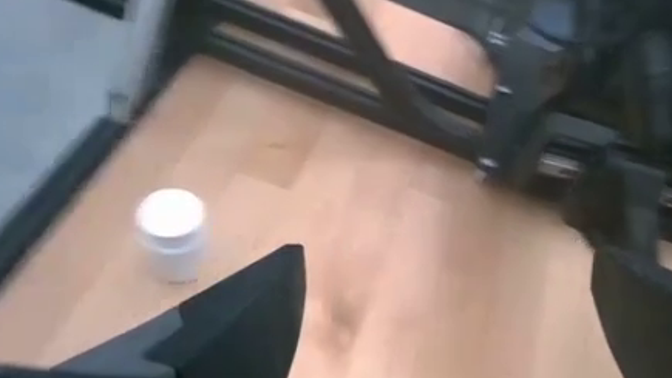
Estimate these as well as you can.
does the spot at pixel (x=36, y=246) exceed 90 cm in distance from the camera No
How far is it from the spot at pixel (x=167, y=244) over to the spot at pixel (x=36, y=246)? Roughly 11.5 cm
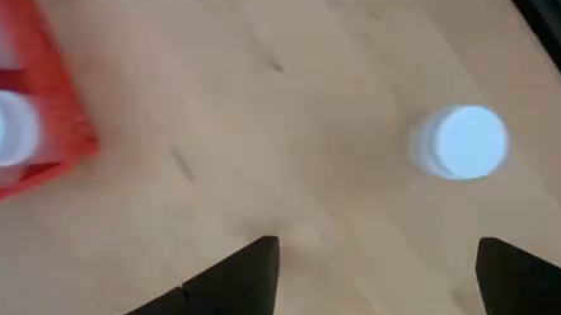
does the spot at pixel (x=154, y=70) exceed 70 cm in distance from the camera No
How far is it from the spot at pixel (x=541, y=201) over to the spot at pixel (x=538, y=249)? Roughly 3.3 cm
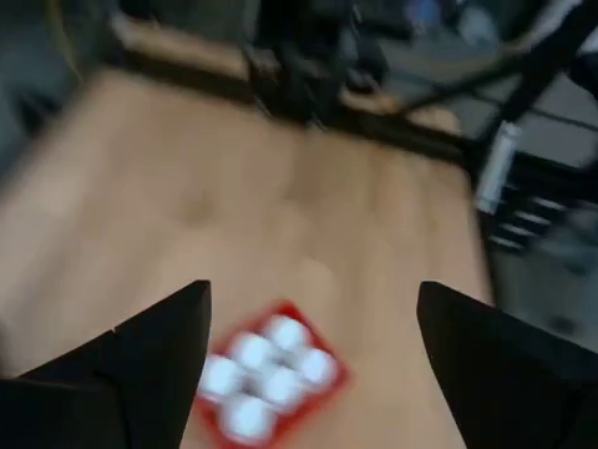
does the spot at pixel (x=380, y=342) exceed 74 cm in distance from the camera No
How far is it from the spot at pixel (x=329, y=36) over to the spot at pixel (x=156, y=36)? Roughly 47.3 cm
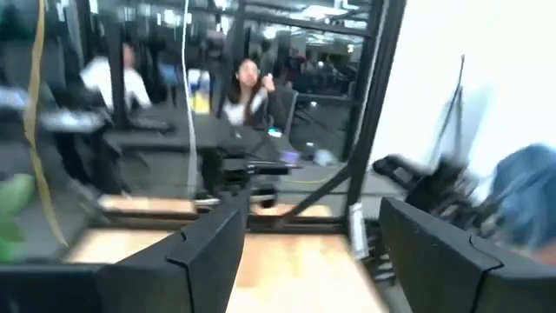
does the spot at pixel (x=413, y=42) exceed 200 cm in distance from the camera Yes
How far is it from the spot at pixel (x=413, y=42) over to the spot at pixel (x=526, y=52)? Roughly 106.8 cm
